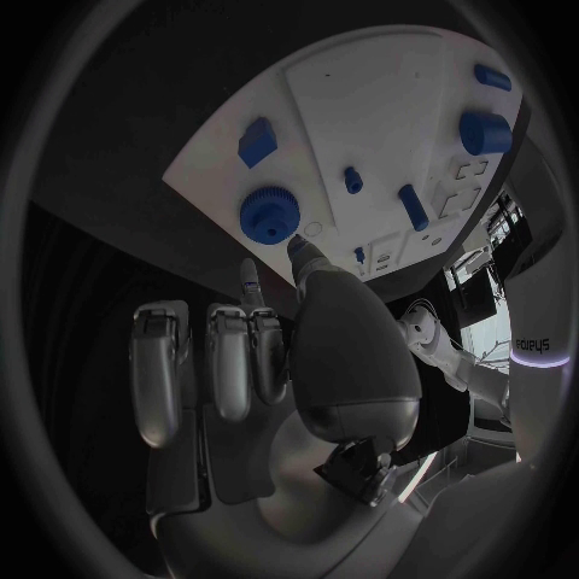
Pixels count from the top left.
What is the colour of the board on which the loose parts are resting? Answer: The board is white.
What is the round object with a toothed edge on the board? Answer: A blue gear.
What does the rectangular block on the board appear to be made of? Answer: It appears to be made of plastic.
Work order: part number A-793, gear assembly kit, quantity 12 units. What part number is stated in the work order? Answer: A-793.
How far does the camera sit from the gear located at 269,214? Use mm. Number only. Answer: 139
